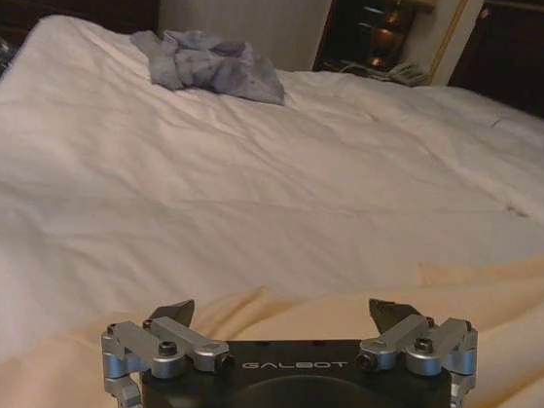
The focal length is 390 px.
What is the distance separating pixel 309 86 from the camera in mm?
1641

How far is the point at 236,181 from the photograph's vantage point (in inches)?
24.92

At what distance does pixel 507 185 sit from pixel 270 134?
553 millimetres

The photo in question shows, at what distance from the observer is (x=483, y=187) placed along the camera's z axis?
0.914 meters

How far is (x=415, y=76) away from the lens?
236.5cm

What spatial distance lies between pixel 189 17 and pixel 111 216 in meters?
3.288

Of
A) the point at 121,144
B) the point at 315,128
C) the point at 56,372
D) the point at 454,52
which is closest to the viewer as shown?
the point at 56,372

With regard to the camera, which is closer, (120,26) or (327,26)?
(120,26)

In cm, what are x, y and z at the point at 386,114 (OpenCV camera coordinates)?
(38.1, -29.8, 129.6)

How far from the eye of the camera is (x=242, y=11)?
342.3 centimetres

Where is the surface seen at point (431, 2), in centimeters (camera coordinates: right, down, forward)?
(97.1, -122.7, 239.1)

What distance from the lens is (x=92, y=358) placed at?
0.267m

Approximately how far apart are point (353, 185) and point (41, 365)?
0.612 meters

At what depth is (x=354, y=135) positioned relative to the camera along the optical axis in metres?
1.033

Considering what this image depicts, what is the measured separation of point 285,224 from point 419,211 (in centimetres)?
30.3

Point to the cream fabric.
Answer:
[494,302]

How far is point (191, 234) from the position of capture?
47.8 centimetres

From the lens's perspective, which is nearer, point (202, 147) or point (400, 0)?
point (202, 147)
